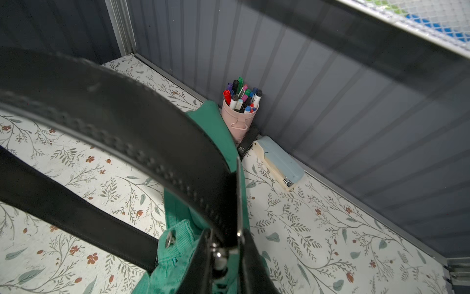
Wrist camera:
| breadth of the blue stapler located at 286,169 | 63 mm. |
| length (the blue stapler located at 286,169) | 143 mm. |
